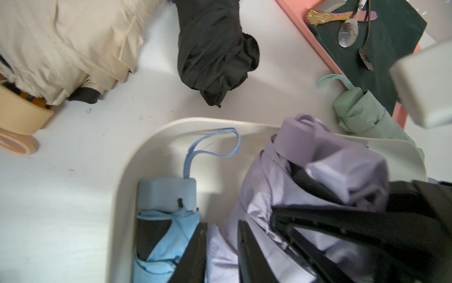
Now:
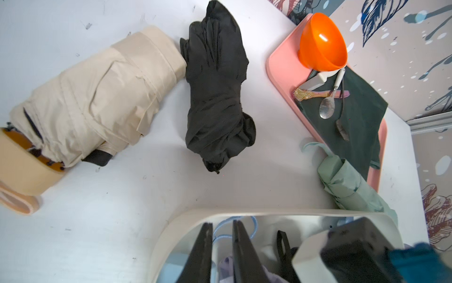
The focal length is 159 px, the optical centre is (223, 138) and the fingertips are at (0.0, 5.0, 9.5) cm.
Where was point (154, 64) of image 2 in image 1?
out of view
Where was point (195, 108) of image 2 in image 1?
[184, 28]
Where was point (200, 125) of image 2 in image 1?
[190, 45]
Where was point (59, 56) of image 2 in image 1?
out of view
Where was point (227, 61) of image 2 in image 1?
out of view
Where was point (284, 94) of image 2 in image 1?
[296, 19]
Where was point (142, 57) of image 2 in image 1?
out of view
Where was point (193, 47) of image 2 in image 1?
out of view
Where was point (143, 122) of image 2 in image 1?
[126, 51]
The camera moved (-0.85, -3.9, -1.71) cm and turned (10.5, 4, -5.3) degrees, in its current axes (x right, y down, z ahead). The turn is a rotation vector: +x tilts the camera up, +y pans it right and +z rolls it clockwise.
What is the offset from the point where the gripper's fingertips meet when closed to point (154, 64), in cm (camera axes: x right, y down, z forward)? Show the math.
Same point in image 1: out of view, so can't triangulate
Estimated depth ≈ 16.0 cm
Right of the camera ≈ -6.9 cm
Down from the camera ≈ -7.0 cm
Offset = (right, down, depth) - fingertips = (-6.9, -7.0, 16.0) - (0.0, 5.0, 9.5) = (-6.9, -12.0, 6.5) cm
If I closed now, would that point be between the fingertips? no
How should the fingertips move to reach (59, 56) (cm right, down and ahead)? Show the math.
Same point in image 1: out of view, so can't triangulate
Estimated depth ≈ 16.5 cm
Right of the camera ≈ -17.1 cm
Down from the camera ≈ -7.9 cm
Offset = (right, down, depth) - fingertips = (-17.1, -7.9, 16.5) - (0.0, 5.0, 9.5) = (-17.1, -12.9, 7.0) cm
If I closed now, would that point be between the fingertips? no
